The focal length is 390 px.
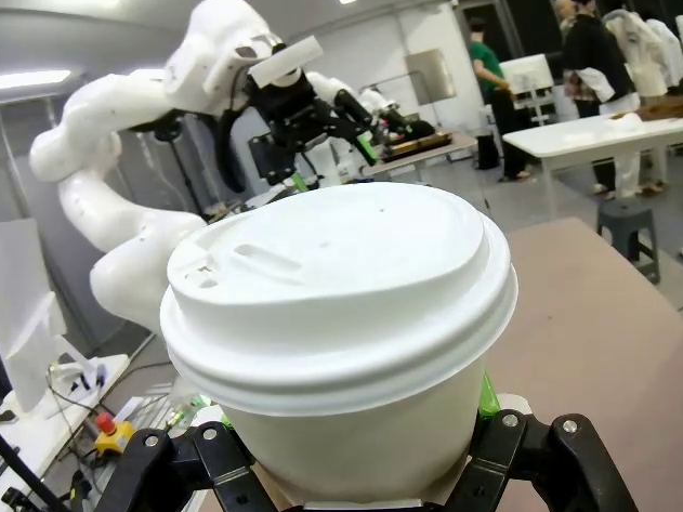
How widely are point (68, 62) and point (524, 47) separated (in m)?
6.04

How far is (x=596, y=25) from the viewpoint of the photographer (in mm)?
1968

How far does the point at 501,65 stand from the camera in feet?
13.03

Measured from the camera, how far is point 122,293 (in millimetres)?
565

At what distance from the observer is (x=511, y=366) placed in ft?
1.39

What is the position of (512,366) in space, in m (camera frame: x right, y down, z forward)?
(0.202, 0.129, 0.423)

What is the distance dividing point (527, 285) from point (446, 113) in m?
5.92

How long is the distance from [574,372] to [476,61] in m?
3.97

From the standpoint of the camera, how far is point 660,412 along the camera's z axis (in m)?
0.27

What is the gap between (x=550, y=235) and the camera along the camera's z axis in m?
0.69

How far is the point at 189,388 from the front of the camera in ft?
2.29

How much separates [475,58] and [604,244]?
3681 mm

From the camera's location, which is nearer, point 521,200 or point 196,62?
point 196,62

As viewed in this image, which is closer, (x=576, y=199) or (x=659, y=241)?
(x=659, y=241)

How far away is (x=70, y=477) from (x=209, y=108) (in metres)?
0.85

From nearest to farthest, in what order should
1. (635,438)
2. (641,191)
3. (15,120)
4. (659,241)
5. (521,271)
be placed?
(635,438) → (521,271) → (659,241) → (15,120) → (641,191)

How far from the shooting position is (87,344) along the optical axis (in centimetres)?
278.3

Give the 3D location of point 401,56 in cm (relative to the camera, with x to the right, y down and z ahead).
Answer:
(93.1, -312.3, 561.3)

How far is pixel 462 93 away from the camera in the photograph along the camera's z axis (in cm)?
569.9

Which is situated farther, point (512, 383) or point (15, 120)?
point (15, 120)

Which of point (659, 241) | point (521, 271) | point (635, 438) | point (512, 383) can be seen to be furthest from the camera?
point (659, 241)

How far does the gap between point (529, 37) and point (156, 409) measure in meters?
6.62

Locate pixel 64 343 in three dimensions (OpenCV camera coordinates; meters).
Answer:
(-0.724, 0.224, 0.834)
